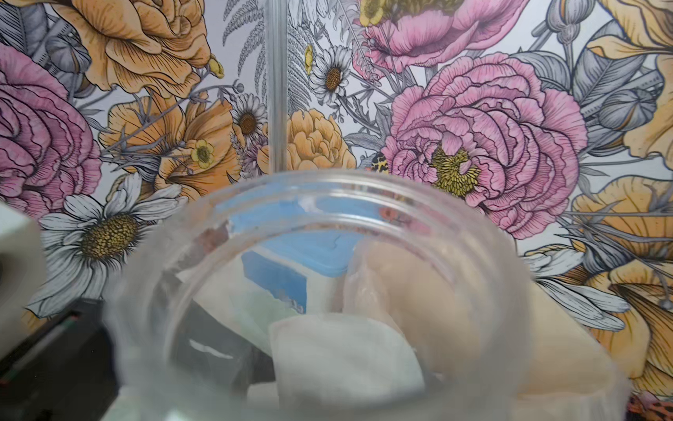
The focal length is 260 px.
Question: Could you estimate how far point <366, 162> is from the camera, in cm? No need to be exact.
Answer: Around 64 cm.

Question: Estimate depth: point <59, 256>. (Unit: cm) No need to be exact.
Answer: Approximately 44 cm.

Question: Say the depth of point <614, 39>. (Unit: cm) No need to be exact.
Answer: 37 cm, roughly.

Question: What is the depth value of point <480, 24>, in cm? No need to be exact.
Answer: 44 cm from the camera.

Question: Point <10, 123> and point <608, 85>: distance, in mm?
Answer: I'd say 835 mm.

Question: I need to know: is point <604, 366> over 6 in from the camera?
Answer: yes

